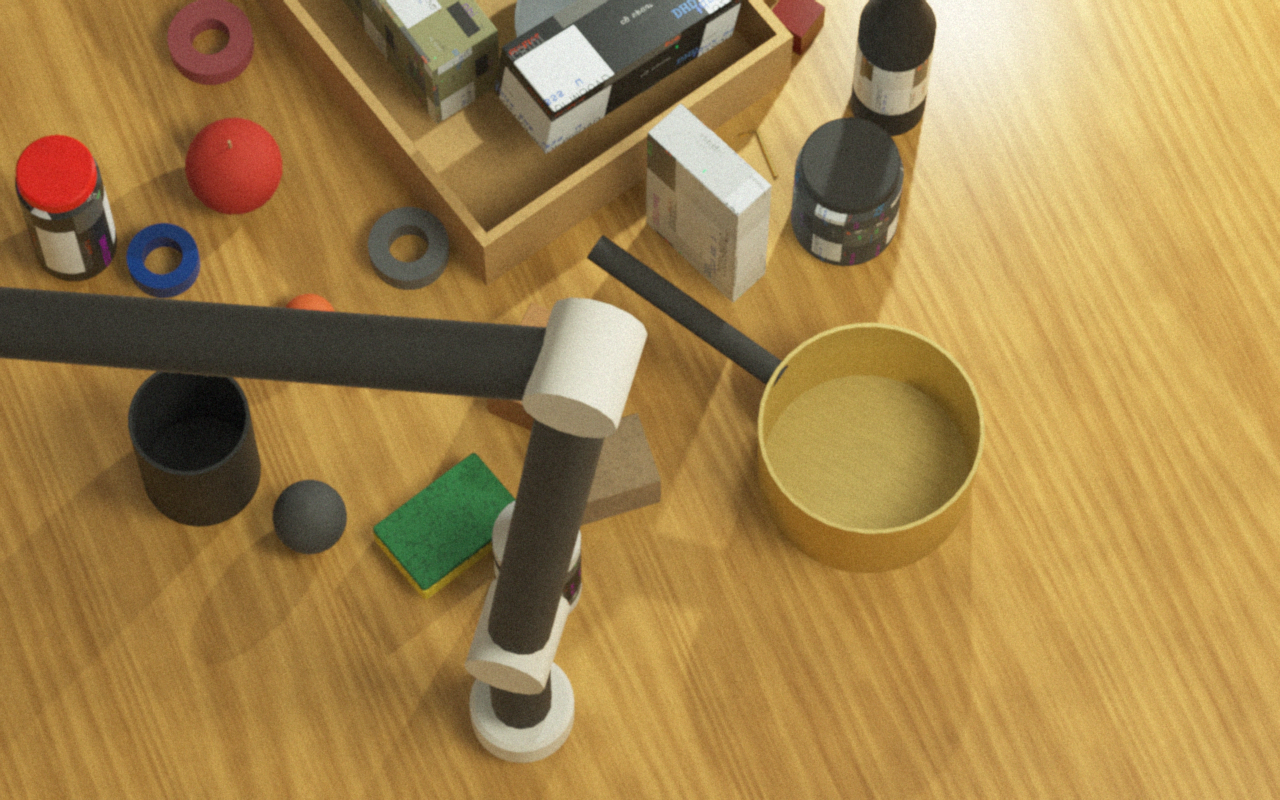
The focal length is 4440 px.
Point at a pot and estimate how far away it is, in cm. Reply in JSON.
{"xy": [846, 430], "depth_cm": 342.5}
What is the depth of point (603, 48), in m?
3.40
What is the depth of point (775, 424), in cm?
342.6
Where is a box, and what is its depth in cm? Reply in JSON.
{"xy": [707, 202], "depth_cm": 334.6}
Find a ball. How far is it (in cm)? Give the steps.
Position in the image: (309, 516)
Endpoints: (272, 517), (346, 517)
Size in pixels = 346 − 272 = 74 px
True size ≈ 5.6 cm
Depth = focal length × true size / size in pixels = 4440 × 5.6 / 74 = 336.0 cm
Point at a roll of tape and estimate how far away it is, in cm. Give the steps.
Position in the image: (408, 226)
Endpoints: (408, 207), (408, 289)
Size in pixels = 289 − 207 = 82 px
True size ≈ 6.7 cm
Depth = focal length × true size / size in pixels = 4440 × 6.7 / 82 = 362.8 cm
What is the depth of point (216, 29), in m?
3.56
